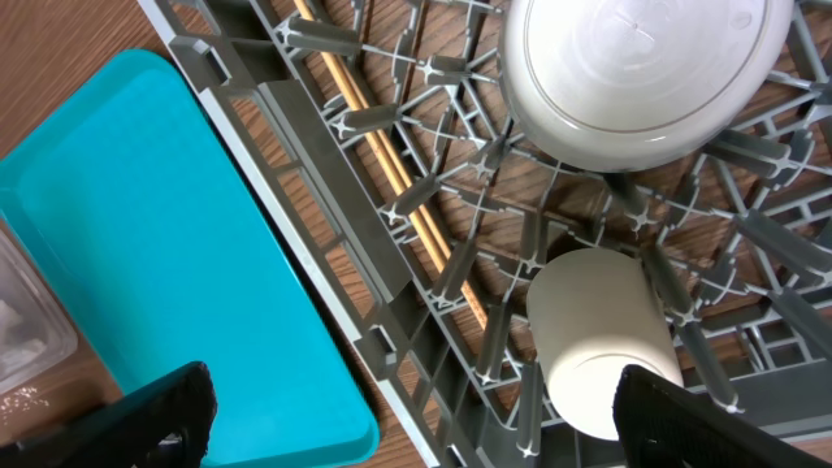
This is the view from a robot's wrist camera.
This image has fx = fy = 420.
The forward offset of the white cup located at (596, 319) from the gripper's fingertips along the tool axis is 8.6 cm.
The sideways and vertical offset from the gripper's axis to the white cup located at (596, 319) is 8.3 cm right and 4.4 cm down.
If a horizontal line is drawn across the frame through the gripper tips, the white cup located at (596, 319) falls above it.
